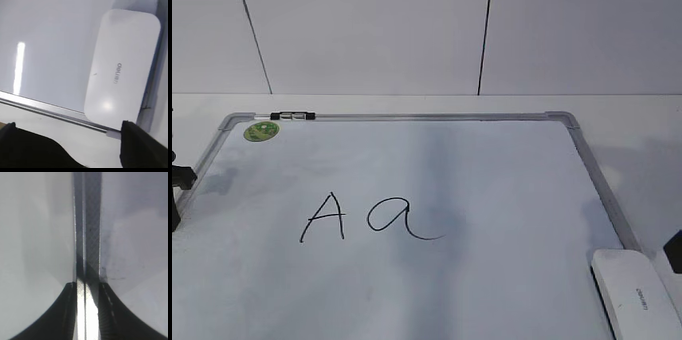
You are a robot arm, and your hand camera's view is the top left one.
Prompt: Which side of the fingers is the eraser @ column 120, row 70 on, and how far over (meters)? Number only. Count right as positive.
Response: 0.060

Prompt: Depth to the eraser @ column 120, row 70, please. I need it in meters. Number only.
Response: 0.224

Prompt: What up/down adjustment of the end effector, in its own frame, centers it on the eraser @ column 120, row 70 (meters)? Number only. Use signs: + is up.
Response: 0.002

